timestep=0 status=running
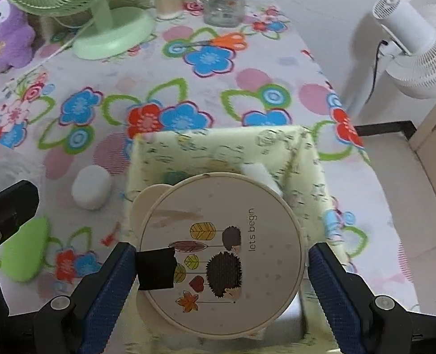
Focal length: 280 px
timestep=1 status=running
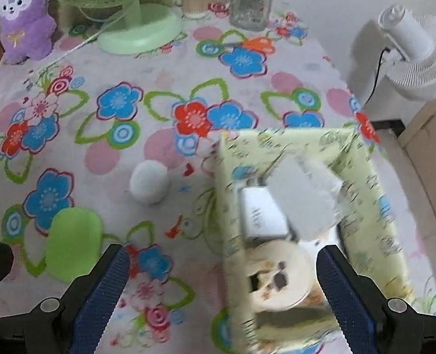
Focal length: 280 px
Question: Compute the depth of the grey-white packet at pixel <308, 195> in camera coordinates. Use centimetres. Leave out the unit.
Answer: 25.3

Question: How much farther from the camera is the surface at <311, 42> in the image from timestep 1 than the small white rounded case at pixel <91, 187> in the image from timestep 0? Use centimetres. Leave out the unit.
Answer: 19.7

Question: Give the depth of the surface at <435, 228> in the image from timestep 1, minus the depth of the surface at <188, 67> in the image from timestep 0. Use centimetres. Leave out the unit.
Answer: 65.7

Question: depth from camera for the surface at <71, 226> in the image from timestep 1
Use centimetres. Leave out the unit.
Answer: 29.9

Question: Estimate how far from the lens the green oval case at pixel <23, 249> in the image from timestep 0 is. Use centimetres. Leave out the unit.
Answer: 27.1

